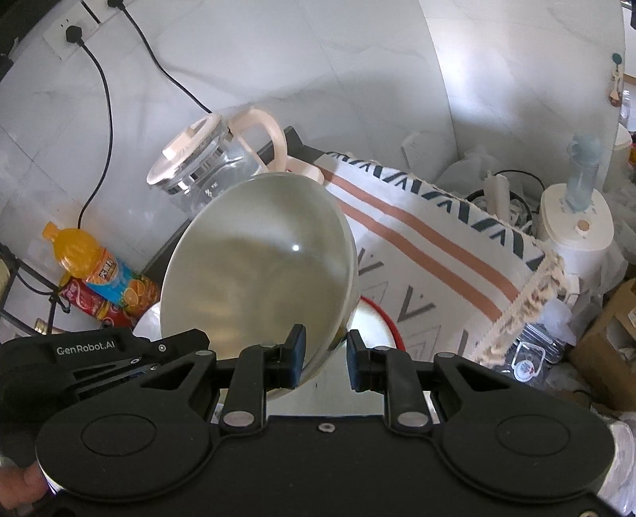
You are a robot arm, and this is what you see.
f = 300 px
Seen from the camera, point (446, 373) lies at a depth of 7 cm.
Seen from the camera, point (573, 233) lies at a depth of 49 cm.
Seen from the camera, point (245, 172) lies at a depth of 42 cm.
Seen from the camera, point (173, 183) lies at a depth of 37 cm.
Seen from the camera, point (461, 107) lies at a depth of 84 cm.
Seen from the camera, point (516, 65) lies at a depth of 54 cm.
